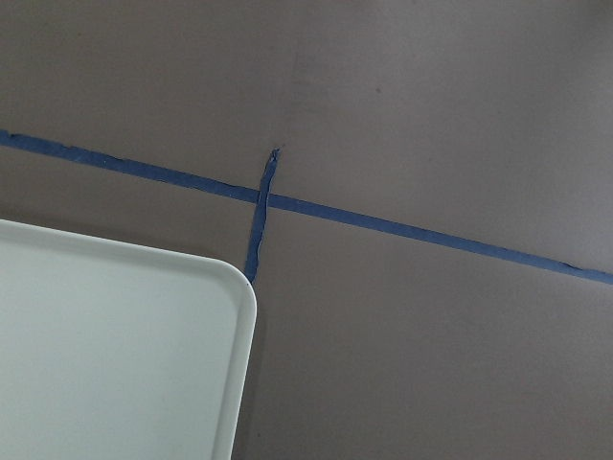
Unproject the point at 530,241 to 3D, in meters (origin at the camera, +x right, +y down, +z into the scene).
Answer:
(0.201, 0.009, 0.401)

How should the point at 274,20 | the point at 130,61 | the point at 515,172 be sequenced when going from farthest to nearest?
the point at 515,172, the point at 274,20, the point at 130,61

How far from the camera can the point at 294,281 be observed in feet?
1.078

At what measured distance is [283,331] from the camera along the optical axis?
0.322 metres

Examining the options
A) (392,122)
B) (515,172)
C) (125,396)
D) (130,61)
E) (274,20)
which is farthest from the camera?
(515,172)

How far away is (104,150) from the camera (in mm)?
297

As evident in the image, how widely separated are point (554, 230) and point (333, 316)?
9.10 inches

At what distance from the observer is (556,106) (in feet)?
1.407

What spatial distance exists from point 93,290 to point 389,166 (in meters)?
0.237

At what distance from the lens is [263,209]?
0.327 meters

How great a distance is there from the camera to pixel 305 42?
352 millimetres

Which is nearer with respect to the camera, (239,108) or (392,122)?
(239,108)

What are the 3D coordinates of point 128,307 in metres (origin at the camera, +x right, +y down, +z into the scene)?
(-0.115, 0.048, 0.289)

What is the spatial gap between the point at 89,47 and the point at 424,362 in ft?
1.106

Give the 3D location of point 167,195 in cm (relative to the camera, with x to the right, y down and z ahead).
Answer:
(-9.6, -2.5, 30.6)

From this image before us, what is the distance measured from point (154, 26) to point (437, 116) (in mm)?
235

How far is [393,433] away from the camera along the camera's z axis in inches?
13.40

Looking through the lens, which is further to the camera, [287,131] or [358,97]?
[358,97]

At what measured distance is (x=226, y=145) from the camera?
32.3 centimetres

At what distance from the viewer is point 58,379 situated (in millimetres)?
272

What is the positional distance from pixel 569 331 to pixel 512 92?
22.5cm

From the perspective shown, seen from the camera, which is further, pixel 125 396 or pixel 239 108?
pixel 239 108

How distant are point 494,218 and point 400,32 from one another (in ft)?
0.591
